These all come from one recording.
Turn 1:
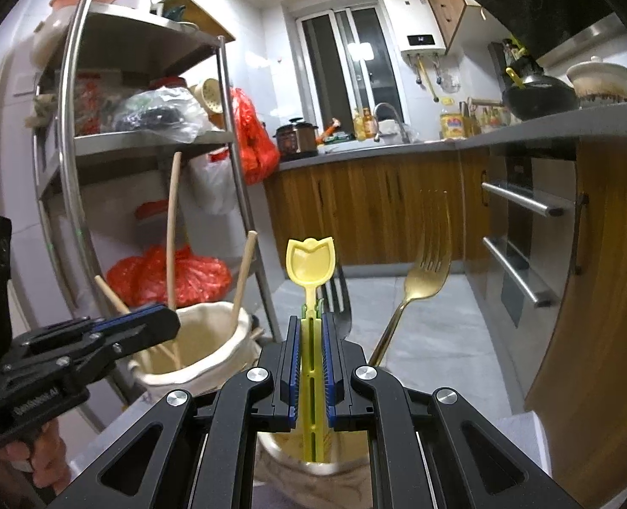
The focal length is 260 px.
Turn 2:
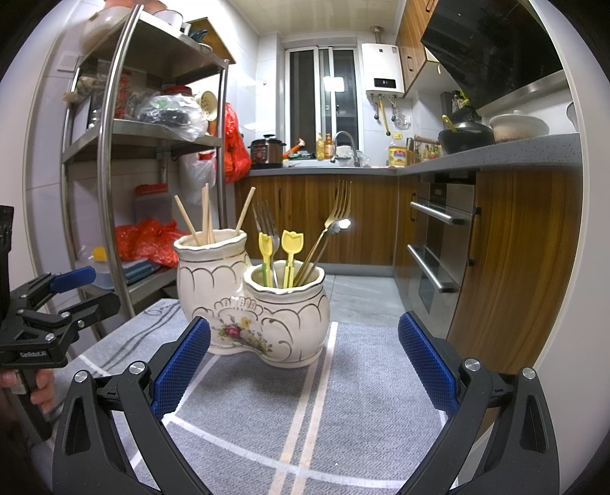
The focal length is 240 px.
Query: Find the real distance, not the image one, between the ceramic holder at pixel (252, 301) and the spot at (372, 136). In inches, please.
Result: about 83.9 inches
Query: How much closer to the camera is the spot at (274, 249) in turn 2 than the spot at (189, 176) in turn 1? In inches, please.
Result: 26.8 inches
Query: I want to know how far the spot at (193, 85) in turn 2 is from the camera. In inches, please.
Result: about 40.3 inches
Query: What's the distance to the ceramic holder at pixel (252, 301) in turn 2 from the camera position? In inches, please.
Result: about 8.5 inches
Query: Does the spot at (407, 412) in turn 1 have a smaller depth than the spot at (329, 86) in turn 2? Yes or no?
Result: yes
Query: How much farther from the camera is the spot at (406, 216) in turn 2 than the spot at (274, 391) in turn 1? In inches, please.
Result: 48.0 inches
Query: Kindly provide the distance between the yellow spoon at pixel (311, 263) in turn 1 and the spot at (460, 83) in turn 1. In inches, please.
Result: about 83.5 inches
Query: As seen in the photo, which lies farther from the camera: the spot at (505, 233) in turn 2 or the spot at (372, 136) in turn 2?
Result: the spot at (372, 136) in turn 2
